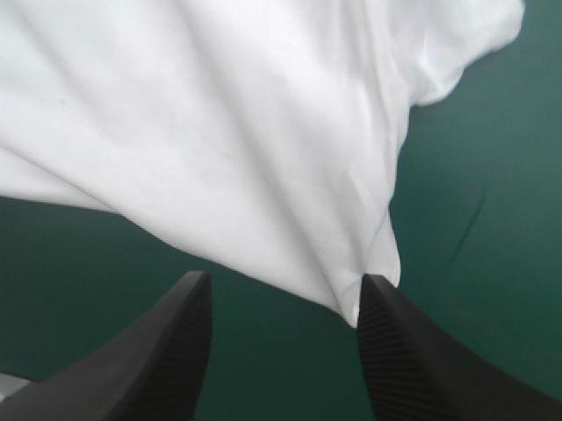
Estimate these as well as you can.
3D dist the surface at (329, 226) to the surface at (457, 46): 9 cm
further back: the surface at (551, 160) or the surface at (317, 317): The surface at (317, 317)
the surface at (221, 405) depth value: 25 cm
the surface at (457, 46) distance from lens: 18 cm
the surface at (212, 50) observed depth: 19 cm
